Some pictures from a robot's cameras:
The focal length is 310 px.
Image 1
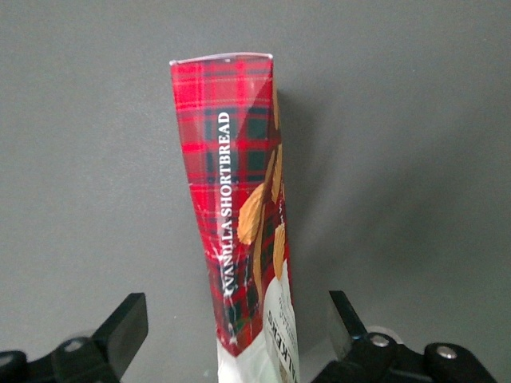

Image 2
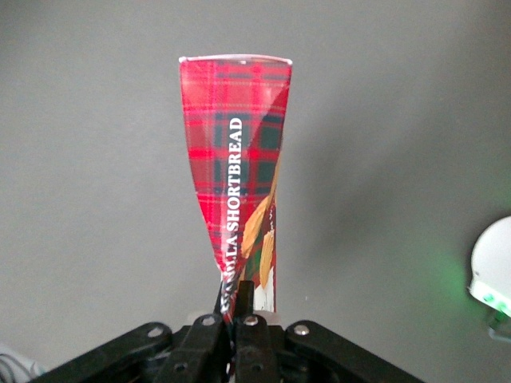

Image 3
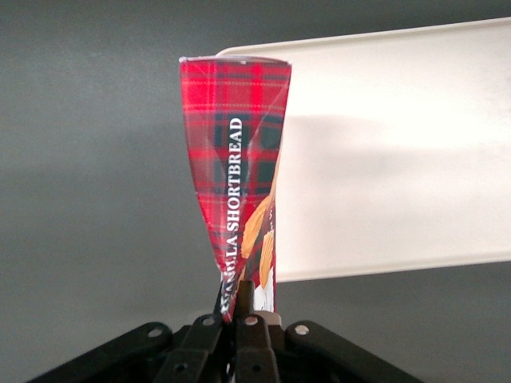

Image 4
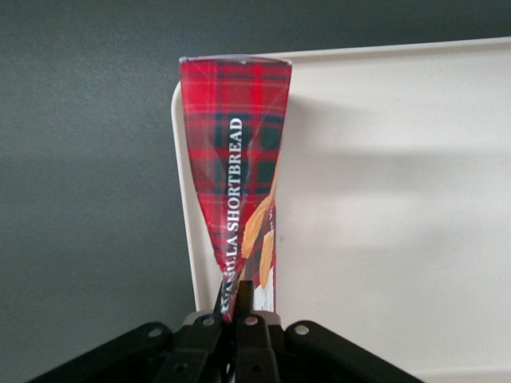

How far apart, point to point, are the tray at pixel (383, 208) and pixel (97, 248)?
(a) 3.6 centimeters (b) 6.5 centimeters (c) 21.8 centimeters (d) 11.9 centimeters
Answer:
(c)
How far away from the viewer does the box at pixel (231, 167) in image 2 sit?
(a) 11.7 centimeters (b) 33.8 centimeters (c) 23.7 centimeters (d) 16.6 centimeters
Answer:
(a)
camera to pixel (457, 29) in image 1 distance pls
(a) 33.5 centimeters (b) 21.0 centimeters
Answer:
(b)
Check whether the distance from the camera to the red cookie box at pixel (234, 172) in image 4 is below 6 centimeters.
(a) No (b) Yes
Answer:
(a)
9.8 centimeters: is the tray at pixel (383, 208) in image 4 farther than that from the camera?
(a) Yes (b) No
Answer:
(a)
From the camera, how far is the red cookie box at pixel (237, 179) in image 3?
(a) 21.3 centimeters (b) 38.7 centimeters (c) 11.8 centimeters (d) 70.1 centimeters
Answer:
(c)
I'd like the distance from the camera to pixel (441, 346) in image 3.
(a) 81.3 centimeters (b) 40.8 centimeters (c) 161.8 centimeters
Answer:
(b)
